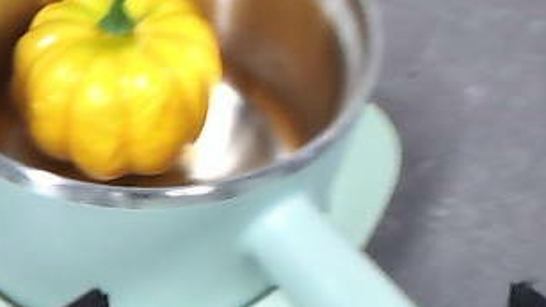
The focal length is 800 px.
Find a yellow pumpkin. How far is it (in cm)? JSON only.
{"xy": [114, 77], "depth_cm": 29.8}
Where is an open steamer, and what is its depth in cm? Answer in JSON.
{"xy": [132, 231], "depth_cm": 23.5}
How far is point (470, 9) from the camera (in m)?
0.53
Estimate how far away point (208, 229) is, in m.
0.24
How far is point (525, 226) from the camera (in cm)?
41.9
